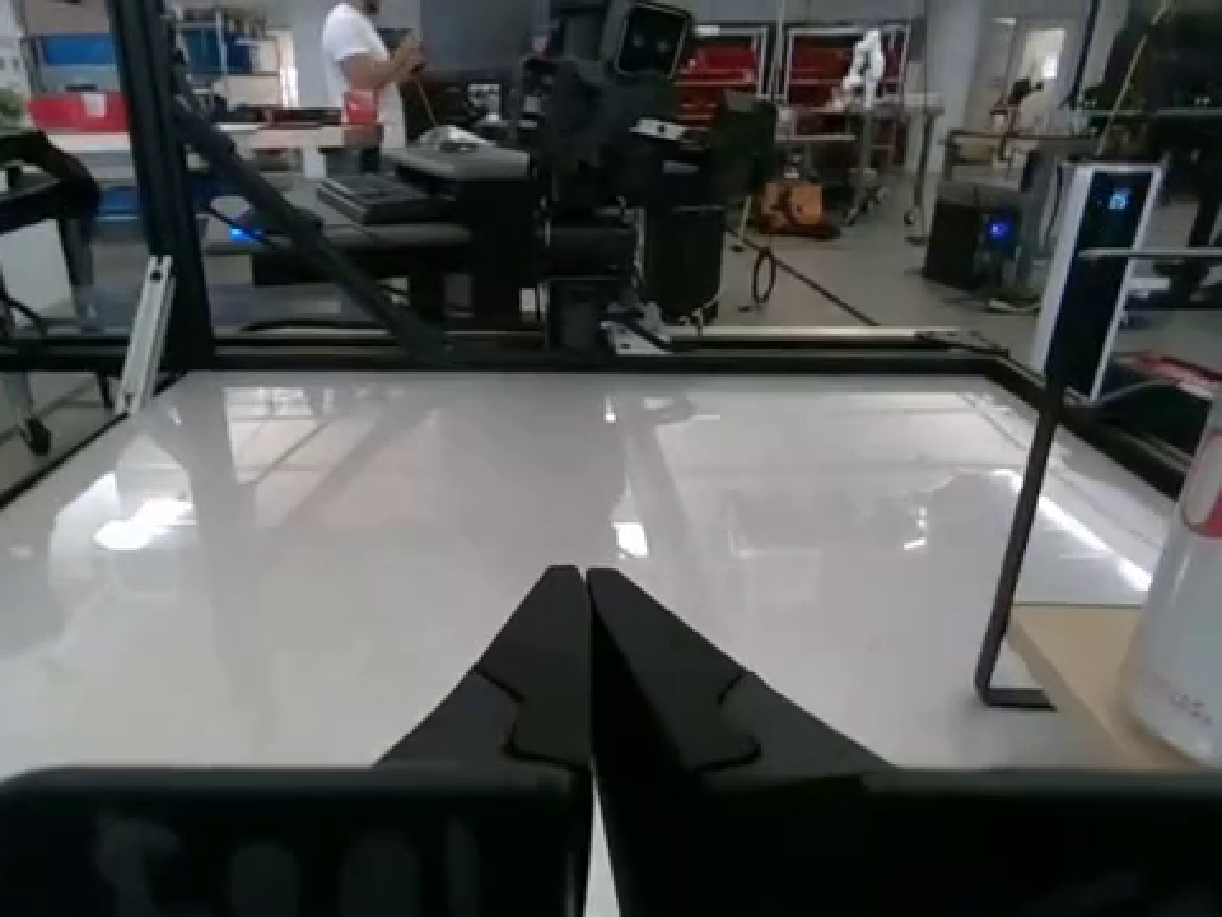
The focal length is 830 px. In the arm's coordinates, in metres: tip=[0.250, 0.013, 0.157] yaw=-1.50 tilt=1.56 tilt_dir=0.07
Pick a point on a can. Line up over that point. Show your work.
Can: pixel (1218, 671)
Where the gripper would land: below the picture
Offset right in the picture: about 0.187 m
Offset up in the picture: about 0.098 m
Picture right, in the arm's axes = (cos(yaw), sin(yaw)) = (cos(-1.50), sin(-1.50)) = (0.071, -0.997)
Picture up, in the arm's axes = (-sin(yaw), cos(yaw)) = (0.997, 0.071)
Move = offset right * picture right + offset up * picture up = 0.187 * (0.071, -0.997) + 0.098 * (0.997, 0.071) = (0.111, -0.179) m
Goal = tip + move = (0.250, 0.013) + (0.111, -0.179) = (0.361, -0.166) m
Length of the move = sqrt(0.111^2 + (-0.179)^2) = 0.211 m
Lined up to begin with (within 0.02 m)? 0.211 >= 0.02, so no
